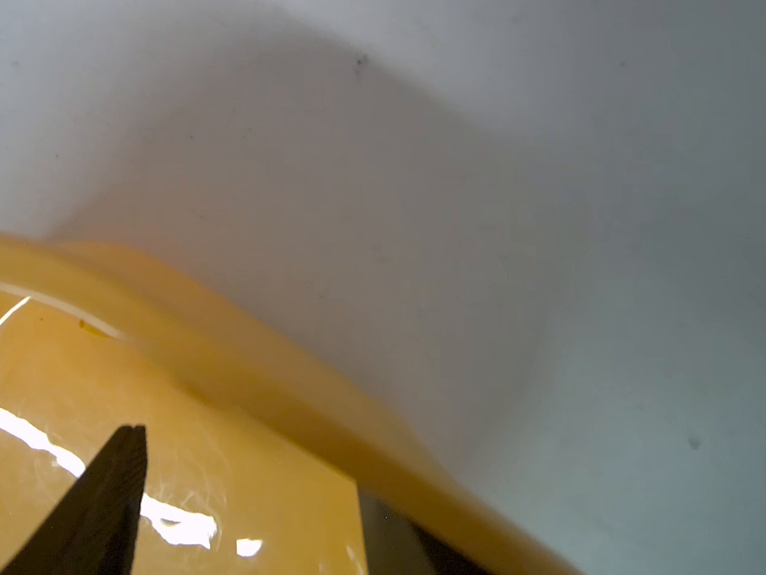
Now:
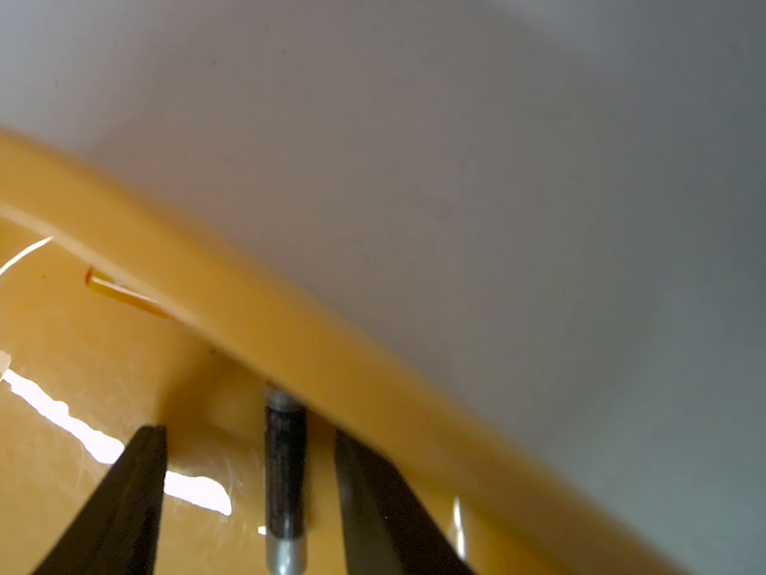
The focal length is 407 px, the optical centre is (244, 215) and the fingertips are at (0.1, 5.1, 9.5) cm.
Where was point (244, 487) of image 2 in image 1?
[220, 500]
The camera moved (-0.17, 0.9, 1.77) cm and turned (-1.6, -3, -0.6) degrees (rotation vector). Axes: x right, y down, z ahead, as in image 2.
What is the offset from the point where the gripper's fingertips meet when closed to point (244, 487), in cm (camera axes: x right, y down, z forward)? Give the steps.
In image 1: (220, 500)
Lens distortion: small
Corrected for the turn = (220, 500) rotated by (1.6, 3, 0.6) degrees = (239, 483)
Parallax in x = 239 - 244 = -5 px, too small to triangulate
Estimated depth ≈ 10.0 cm
Right of the camera ≈ 0.0 cm
Down from the camera ≈ 6.2 cm
From the fingertips = (right, down, depth) - fingertips = (0.0, 6.2, 10.0) - (0.1, 5.1, 9.5) = (-0.1, 1.1, 0.5) cm
Between the fingers? maybe
